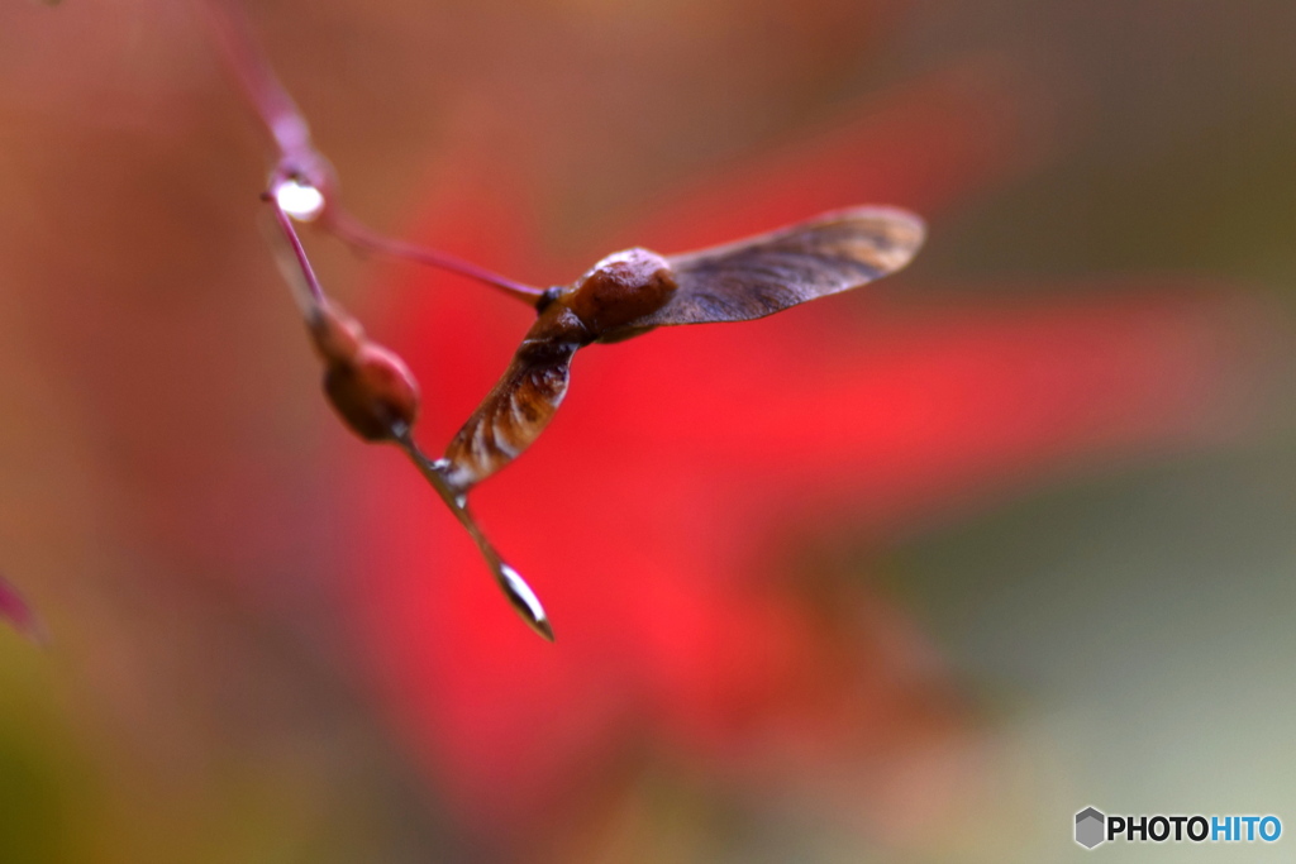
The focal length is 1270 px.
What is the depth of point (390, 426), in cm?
5.8
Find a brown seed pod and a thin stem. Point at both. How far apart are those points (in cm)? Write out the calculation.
Brown seed pod: at (672, 301), depth ≈ 5.9 cm
Thin stem: at (422, 256), depth ≈ 6.8 cm
Offset in the image plane ≈ 1.4 cm
Depth offset = 6.8 − 5.9 = 0.9 cm
Total distance = √(offset in the image plane² + depth offset²) = √(1.4² + 0.9²) = 1.7 cm
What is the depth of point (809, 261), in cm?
6.3
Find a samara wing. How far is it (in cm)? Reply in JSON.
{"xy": [789, 267], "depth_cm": 6.2}
